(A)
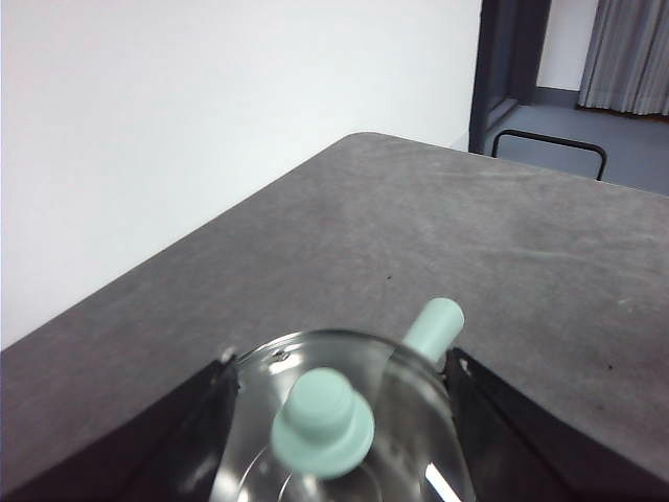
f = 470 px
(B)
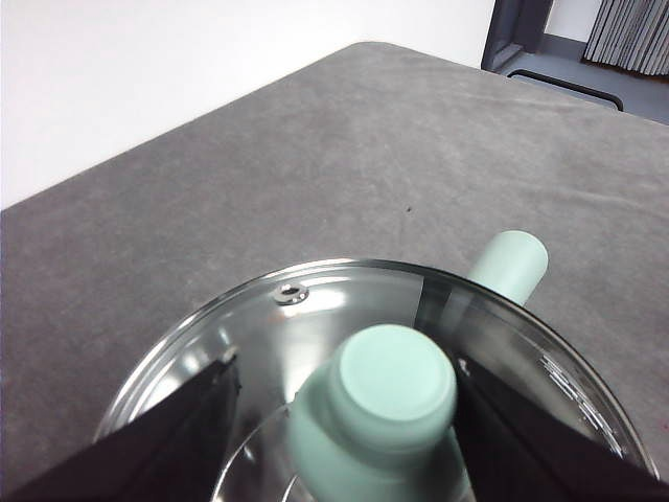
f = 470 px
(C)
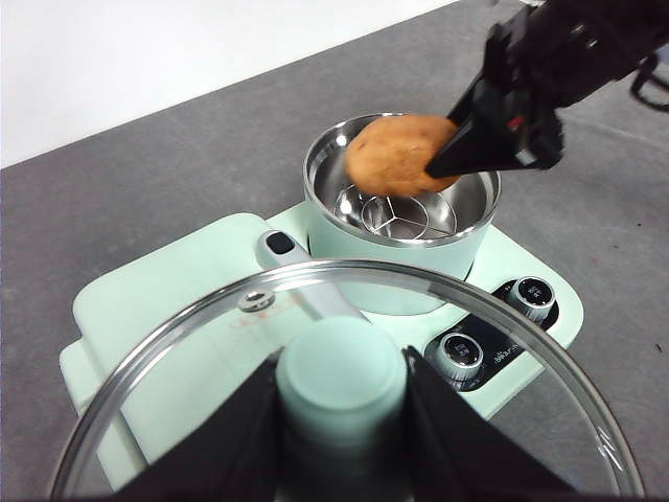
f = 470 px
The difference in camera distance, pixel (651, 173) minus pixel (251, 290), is 42.5 cm.
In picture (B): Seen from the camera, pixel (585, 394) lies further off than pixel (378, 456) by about 5.1 cm.
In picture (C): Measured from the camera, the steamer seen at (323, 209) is 35.0 cm away.
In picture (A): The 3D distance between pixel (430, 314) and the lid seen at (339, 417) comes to 15.0 cm.
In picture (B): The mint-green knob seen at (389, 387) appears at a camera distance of 10.6 cm.
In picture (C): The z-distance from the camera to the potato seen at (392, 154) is 36.3 cm.
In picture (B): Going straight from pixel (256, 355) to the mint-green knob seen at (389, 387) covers 8.5 cm.
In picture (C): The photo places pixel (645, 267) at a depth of 50.5 cm.
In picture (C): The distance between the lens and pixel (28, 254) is 49.4 cm.
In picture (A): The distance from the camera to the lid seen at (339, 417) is 22.1 cm.
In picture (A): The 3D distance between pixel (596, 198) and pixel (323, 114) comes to 46.5 cm.
